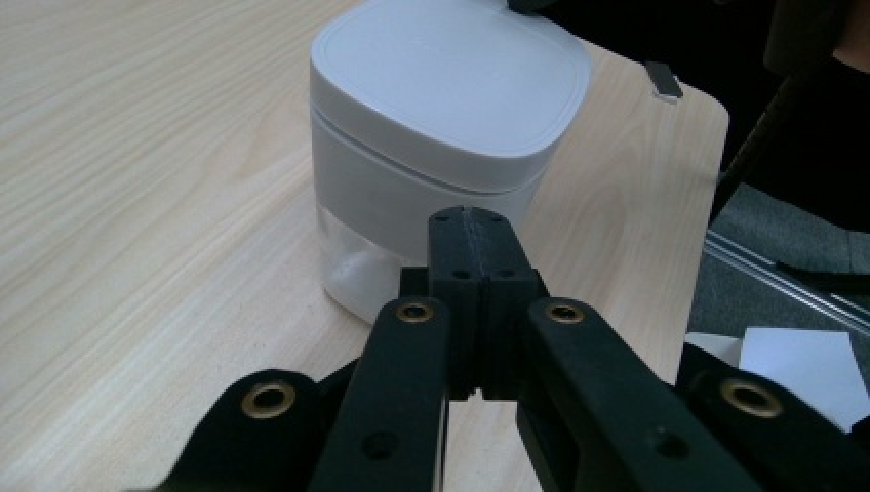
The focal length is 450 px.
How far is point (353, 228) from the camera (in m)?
0.145
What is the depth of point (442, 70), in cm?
12.5
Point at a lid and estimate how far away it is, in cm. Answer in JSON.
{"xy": [452, 76], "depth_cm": 12.5}
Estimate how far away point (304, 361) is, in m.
0.188
